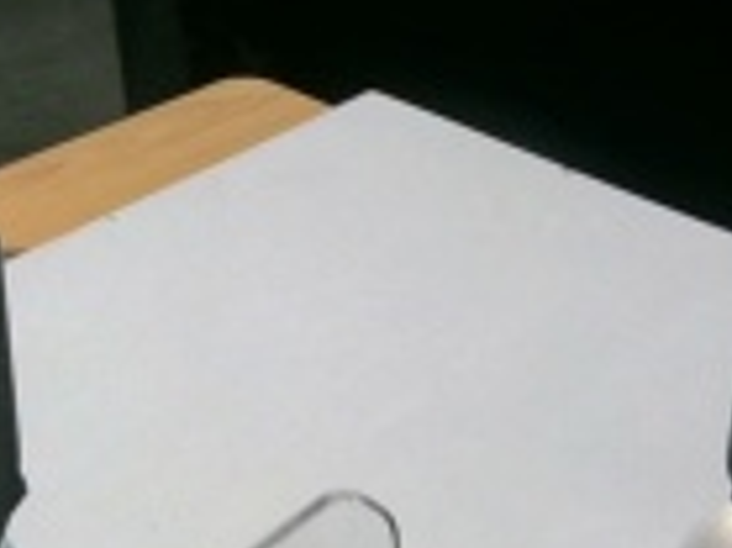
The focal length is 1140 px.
depth to the spot at column 71, row 376 (millimetres) = 420
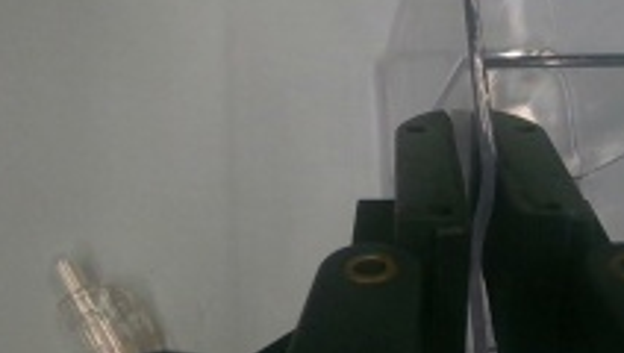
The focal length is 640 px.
depth to the spot at column 86, row 266 (millimetres) = 183
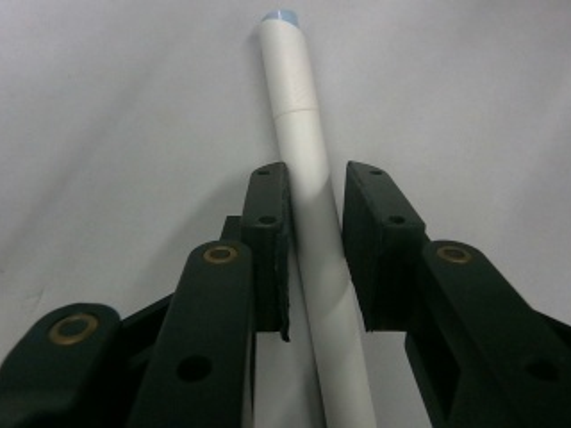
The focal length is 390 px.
depth to the spot at column 425, row 43 (millimetres) = 120
